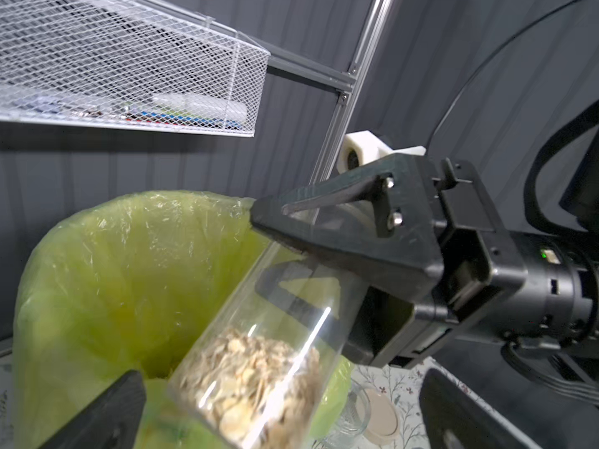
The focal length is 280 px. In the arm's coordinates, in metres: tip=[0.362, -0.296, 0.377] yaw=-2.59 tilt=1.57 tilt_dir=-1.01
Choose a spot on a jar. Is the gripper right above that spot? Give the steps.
Jar: at (261, 326)
Spot straight below the gripper: (281, 383)
Offset right in the picture ≈ -0.009 m
Offset up in the picture ≈ 0.014 m
Picture right, in the arm's axes = (cos(yaw), sin(yaw)) = (cos(-2.59), sin(-2.59)) = (-0.852, -0.524)
Picture up, in the arm's axes = (-sin(yaw), cos(yaw)) = (0.524, -0.852)
Move = offset right · picture right + offset up · picture up = -0.009 · (-0.852, -0.524) + 0.014 · (0.524, -0.852) = (0.015, -0.007) m
New position = tip + move = (0.362, -0.296) + (0.015, -0.007) = (0.377, -0.303) m
Length of the move = √(0.015² + (-0.007)²) = 0.017 m
Lined up (within 0.02 m)? 0.017 < 0.02, so yes
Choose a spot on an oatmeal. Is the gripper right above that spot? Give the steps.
Oatmeal: at (253, 386)
Spot straight below the gripper: (281, 383)
Offset right in the picture ≈ -0.009 m
Offset up in the picture ≈ -0.004 m
Picture right, in the arm's axes = (cos(yaw), sin(yaw)) = (cos(-2.59), sin(-2.59)) = (-0.852, -0.524)
Picture up, in the arm's axes = (-sin(yaw), cos(yaw)) = (0.524, -0.852)
Move = offset right · picture right + offset up · picture up = -0.009 · (-0.852, -0.524) + (-0.004) · (0.524, -0.852) = (0.006, 0.008) m
New position = tip + move = (0.362, -0.296) + (0.006, 0.008) = (0.368, -0.288) m
Length of the move = √(0.006² + 0.008²) = 0.010 m
Lined up (within 0.02 m)? 0.010 < 0.02, so yes
